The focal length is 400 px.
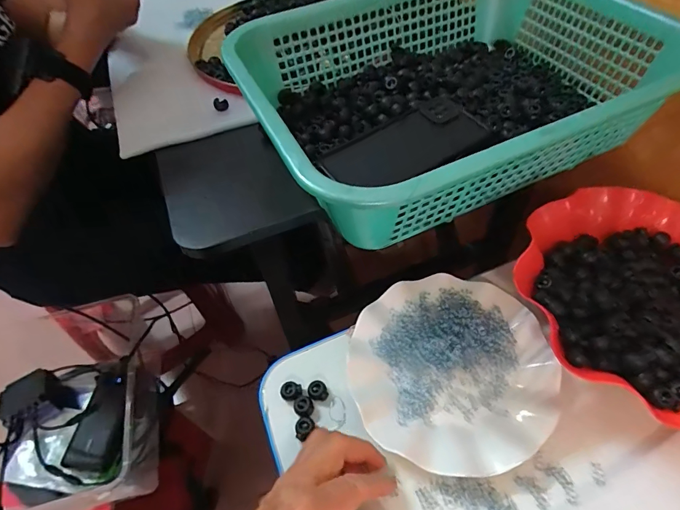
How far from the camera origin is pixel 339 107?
453 mm

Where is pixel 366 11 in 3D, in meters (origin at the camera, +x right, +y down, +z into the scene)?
(0.030, -0.271, 0.450)

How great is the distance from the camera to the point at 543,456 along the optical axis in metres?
0.338

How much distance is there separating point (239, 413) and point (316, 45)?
3.033ft

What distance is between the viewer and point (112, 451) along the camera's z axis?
0.657 m

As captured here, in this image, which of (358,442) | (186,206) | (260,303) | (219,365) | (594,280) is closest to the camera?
(358,442)

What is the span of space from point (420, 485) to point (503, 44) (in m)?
0.518

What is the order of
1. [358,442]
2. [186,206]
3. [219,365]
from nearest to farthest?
[358,442]
[186,206]
[219,365]

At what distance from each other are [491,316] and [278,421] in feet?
0.744

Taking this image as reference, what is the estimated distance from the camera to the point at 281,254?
2.613 ft

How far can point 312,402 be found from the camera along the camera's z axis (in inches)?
14.68

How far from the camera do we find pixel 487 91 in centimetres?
47.4

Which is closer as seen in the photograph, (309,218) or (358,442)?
(358,442)

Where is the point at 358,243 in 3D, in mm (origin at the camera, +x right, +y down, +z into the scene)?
(16, -10, 348)

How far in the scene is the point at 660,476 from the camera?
0.317 metres

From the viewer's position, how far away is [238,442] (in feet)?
3.462

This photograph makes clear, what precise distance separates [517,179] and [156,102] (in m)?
0.470

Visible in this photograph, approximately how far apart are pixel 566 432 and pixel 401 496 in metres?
0.153

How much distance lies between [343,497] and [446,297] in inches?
8.28

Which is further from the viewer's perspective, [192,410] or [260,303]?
[260,303]

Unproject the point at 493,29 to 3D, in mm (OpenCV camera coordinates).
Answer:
(194, -285, 512)

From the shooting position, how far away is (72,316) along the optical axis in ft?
2.628

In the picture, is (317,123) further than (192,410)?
No
